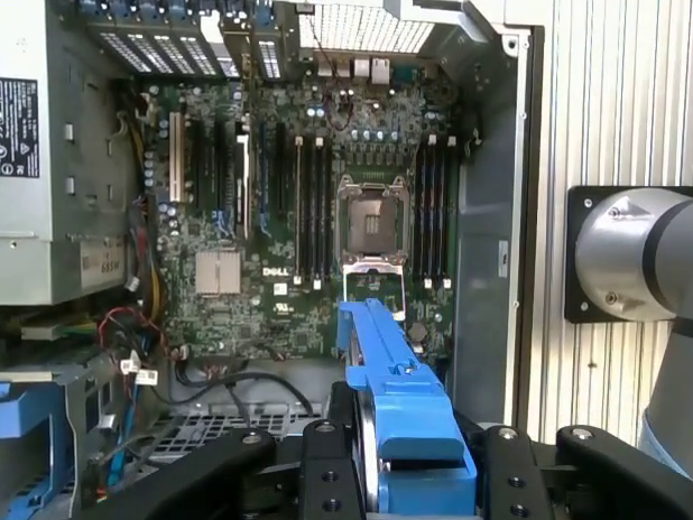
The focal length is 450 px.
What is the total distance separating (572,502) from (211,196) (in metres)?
0.42

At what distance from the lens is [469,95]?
0.43 meters

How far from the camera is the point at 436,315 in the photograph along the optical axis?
0.49 meters

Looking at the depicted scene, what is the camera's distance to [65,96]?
12.54 inches

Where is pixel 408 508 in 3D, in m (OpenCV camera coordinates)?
(0.014, 0.058, 0.102)

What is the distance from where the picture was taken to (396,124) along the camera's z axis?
1.538 ft

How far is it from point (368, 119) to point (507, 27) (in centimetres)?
17.1

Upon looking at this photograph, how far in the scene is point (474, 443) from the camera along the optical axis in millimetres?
114

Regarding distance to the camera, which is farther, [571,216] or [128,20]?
[571,216]

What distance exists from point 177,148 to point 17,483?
1.060ft

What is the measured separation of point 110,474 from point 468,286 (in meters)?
0.36

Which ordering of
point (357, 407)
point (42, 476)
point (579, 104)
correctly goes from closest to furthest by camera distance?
point (357, 407) < point (42, 476) < point (579, 104)

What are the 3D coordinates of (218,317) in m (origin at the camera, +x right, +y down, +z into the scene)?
(-0.135, 0.061, 0.466)

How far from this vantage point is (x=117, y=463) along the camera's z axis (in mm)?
366

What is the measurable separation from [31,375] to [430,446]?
32.4 cm

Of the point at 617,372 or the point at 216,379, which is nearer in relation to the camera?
the point at 216,379

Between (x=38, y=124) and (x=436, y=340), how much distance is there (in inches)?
15.96

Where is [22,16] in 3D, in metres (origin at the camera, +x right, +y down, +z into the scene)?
(-0.215, -0.162, 0.294)

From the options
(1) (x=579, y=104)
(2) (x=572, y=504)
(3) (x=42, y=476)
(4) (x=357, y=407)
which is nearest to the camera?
(2) (x=572, y=504)

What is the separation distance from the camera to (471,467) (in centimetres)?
10.6

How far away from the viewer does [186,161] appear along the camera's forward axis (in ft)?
1.47

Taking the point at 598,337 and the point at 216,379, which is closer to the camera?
the point at 216,379

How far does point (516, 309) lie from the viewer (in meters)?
0.34
